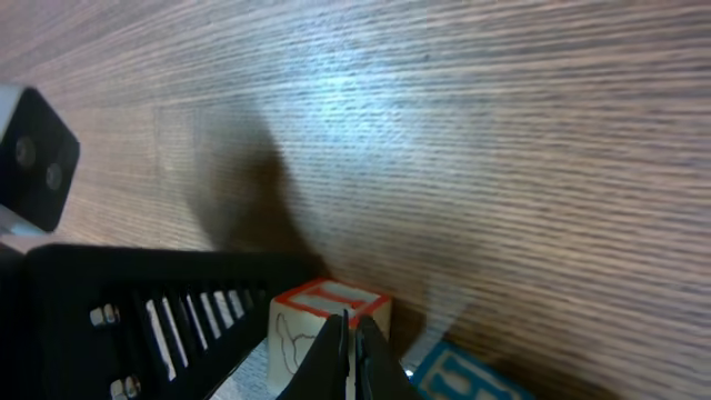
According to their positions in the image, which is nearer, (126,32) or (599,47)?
(599,47)

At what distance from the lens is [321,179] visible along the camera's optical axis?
133 mm

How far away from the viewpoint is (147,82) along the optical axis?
7.63 inches

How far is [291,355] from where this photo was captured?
0.12m

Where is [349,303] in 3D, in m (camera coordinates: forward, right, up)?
(0.117, -0.001, -0.034)

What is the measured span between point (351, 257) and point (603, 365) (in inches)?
3.06

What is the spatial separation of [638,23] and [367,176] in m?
0.08

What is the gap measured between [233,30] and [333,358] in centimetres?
14.0

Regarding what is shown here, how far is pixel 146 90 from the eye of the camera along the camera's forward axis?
0.638ft

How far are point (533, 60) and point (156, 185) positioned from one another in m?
0.19

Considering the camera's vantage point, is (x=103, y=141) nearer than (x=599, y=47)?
No

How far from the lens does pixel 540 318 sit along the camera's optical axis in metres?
0.10

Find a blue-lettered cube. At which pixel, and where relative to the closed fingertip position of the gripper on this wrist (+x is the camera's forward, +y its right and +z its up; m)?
[472, 381], offset (0.002, 0.033, -0.015)

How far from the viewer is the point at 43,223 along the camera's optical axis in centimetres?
13.3

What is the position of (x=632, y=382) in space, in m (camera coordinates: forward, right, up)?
(0.087, 0.068, -0.045)

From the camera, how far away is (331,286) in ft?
0.43

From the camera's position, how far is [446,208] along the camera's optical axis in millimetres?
109

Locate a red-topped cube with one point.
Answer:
(322, 317)

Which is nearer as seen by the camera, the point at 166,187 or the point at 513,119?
the point at 513,119
